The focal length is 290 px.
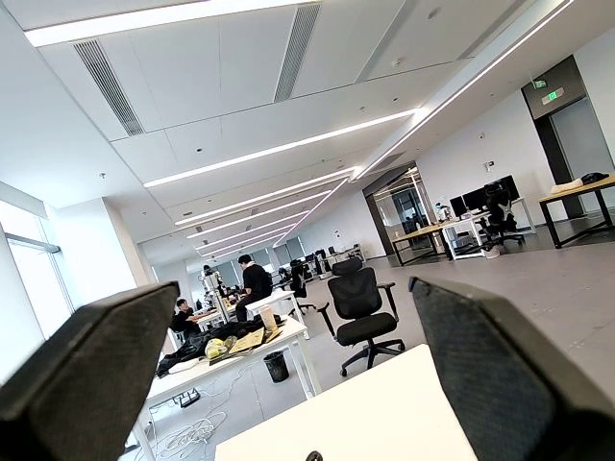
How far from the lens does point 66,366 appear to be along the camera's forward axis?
59 millimetres

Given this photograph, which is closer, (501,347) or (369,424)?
(501,347)

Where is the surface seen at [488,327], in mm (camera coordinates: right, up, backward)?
(40, -15, -63)

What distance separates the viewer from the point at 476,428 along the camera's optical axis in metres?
0.07

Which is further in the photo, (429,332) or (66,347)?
(429,332)

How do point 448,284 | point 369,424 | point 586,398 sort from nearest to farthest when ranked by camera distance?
point 586,398, point 448,284, point 369,424

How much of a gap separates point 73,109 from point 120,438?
8.632 feet

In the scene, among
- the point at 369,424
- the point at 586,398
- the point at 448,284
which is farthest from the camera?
the point at 369,424

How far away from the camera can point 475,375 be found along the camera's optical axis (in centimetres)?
6.8

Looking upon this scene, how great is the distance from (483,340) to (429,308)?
0.02 m

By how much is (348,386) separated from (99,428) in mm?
777

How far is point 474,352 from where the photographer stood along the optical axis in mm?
68

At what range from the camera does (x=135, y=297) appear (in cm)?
7.8

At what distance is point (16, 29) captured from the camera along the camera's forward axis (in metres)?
1.37

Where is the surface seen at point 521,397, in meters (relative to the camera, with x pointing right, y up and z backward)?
(0.042, -0.027, -0.055)

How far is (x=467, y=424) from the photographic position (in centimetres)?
7.2

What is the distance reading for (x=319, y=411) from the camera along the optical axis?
70.2 centimetres

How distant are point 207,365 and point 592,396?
1751 mm

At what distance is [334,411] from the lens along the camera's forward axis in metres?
0.68

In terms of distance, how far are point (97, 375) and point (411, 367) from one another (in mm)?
780

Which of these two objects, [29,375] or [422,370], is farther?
[422,370]

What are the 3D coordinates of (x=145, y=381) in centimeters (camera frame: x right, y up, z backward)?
(-4.3, -3.4, -8.1)

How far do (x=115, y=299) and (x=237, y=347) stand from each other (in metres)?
1.64
